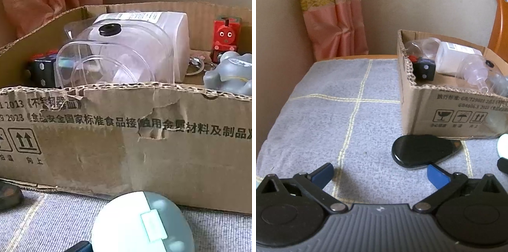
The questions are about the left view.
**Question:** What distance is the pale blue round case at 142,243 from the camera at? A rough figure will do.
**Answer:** I'd estimate 12 cm.

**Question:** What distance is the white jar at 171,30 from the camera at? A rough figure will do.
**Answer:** I'd estimate 23 cm.

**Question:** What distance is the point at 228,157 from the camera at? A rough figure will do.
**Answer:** I'd estimate 13 cm.

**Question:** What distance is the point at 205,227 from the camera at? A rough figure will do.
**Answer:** I'd estimate 16 cm.

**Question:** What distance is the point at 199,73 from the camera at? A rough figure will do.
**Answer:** I'd estimate 29 cm.

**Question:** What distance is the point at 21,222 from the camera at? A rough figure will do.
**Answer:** I'd estimate 18 cm.

